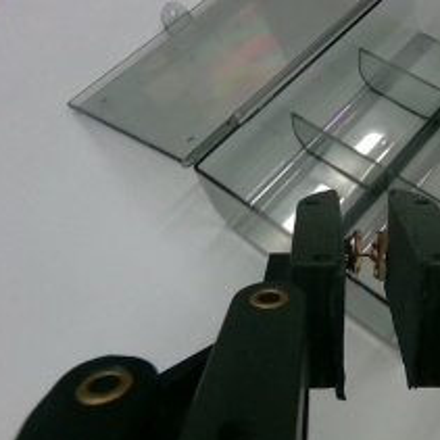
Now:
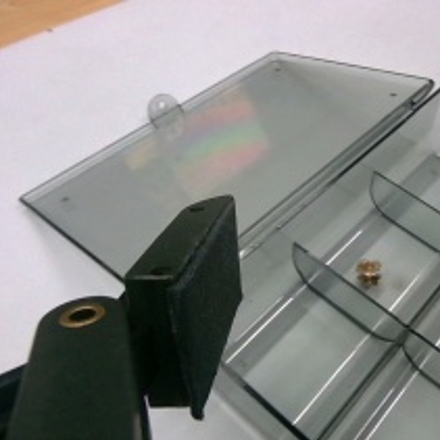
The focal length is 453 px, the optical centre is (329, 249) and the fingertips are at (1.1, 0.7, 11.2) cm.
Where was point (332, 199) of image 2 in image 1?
[323, 75]
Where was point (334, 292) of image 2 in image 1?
[330, 155]
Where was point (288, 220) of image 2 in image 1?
[280, 89]
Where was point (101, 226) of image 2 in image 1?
[137, 119]
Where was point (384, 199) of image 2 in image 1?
[374, 75]
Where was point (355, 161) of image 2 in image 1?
[337, 37]
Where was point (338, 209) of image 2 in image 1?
[331, 86]
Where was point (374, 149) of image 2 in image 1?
[354, 26]
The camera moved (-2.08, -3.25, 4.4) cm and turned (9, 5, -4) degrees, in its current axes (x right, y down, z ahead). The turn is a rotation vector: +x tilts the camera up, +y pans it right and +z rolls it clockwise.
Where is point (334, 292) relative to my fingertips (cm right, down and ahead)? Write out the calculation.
Same point in image 1: (330, 155)
Lens distortion: small
Corrected for the turn = (330, 155) rotated by (-9, -5, 4) degrees = (295, 226)
Parallax in y = 226 − 292 = -66 px
Pixels from centre = 226 − 249 = -23 px
Depth = (focal length × move down − pixels from centre × move ahead) / parallax = (453 × (-3.25) − (-23) × 4.4) / (-66) = (-1472.25 − (-101.2)) / (-66) = -1371.05 / (-66) = 20.8 cm
Right of the camera = (x − centre x) × depth / focal length = (334 − 329) × 20.8 / 453 = 0.2 cm
Down from the camera = (y − centre y) × depth / focal length = (292 − 249) × 20.8 / 453 = 2.0 cm
Offset = (right, down, depth) − fingertips = (0.2, 2.0, 20.8) − (1.1, 0.7, 11.2) = (-0.9, 1.3, 9.6) cm
Between the fingers? no
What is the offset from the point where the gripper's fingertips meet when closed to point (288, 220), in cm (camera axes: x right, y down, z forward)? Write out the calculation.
Same point in image 1: (280, 89)
Lens distortion: small
Corrected for the turn = (280, 89) rotated by (-9, -5, 4) degrees = (251, 160)
Parallax in y = 160 − 220 = -60 px
Pixels from centre = 160 − 249 = -89 px
Depth = (focal length × move down − pixels from centre × move ahead) / parallax = (453 × (-3.25) − (-89) × 4.4) / (-60) = (-1472.25 − (-391.6)) / (-60) = -1080.65 / (-60) = 18.0 cm
Right of the camera = (x − centre x) × depth / focal length = (288 − 329) × 18.0 / 453 = -1.6 cm
Down from the camera = (y − centre y) × depth / focal length = (220 − 249) × 18.0 / 453 = -1.2 cm
Offset = (right, down, depth) − fingertips = (-1.6, -1.2, 18.0) − (1.1, 0.7, 11.2) = (-2.7, -1.9, 6.8) cm
Between the fingers? no
